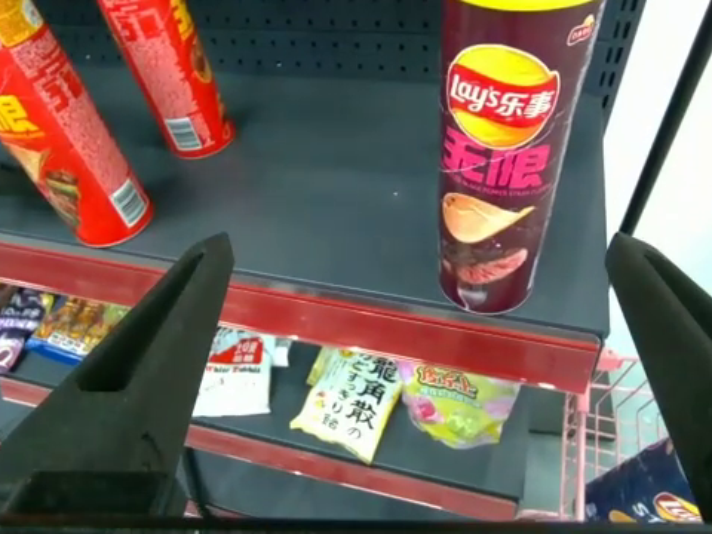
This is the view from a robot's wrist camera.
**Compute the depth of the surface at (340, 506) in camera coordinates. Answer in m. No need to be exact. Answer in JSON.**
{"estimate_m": 1.03}

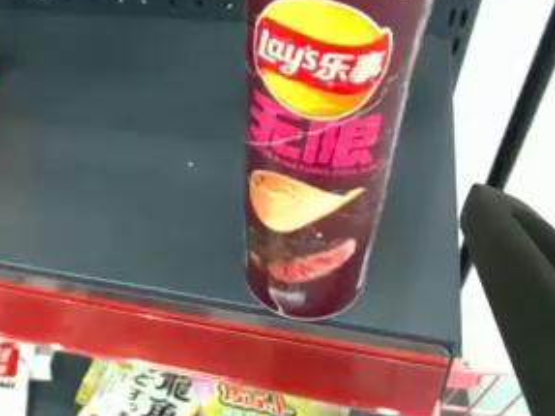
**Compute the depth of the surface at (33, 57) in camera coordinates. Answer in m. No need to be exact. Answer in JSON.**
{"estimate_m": 0.52}

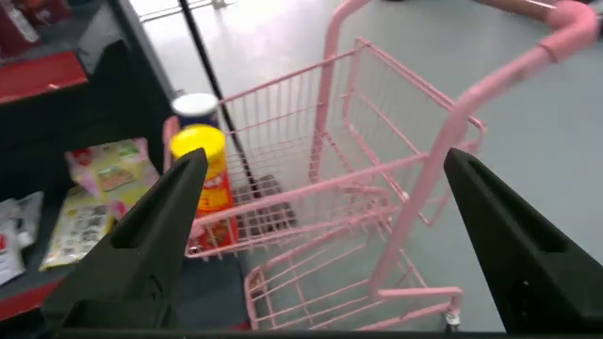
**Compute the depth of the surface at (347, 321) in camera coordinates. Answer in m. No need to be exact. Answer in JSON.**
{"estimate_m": 0.97}

